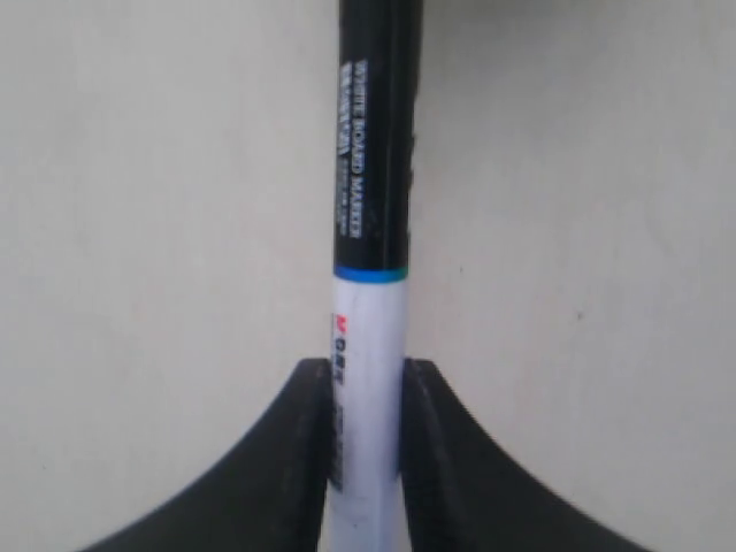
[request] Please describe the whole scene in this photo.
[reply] A whiteboard marker with a white body and a black section runs down the middle of the view, with a thin blue band between the two. Two dark gripper fingers come up from the bottom on either side of it. The background is a plain, pale grey surface with a few tiny dark specks.
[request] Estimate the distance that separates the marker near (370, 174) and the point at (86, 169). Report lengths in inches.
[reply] 4.8 inches.
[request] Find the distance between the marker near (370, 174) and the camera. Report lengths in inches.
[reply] 3.7 inches.
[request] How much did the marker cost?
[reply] I can't tell the marker's price from the photo.
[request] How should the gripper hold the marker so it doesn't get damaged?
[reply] Gently, around the barrel.
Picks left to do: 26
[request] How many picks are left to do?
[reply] 26 picks
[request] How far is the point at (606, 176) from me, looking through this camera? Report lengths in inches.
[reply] 5.3 inches.
